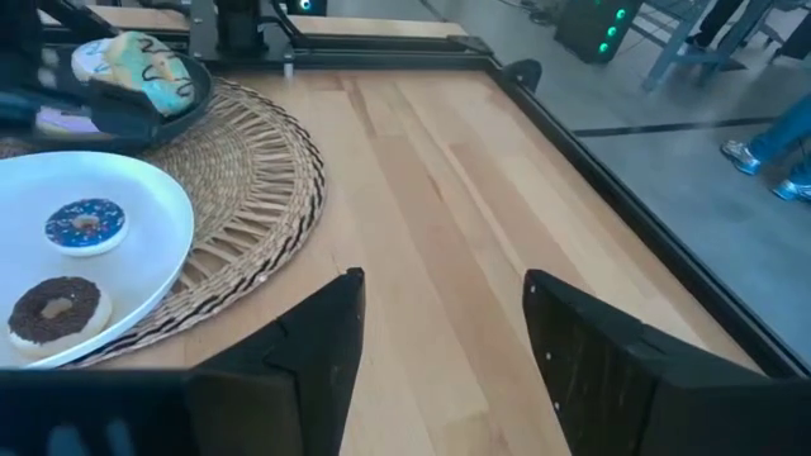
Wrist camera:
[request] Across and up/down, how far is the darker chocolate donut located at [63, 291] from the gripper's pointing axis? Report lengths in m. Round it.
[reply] Left: 0.22 m; down: 0.07 m
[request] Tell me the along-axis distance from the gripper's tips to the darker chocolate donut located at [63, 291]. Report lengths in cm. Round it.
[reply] 13 cm
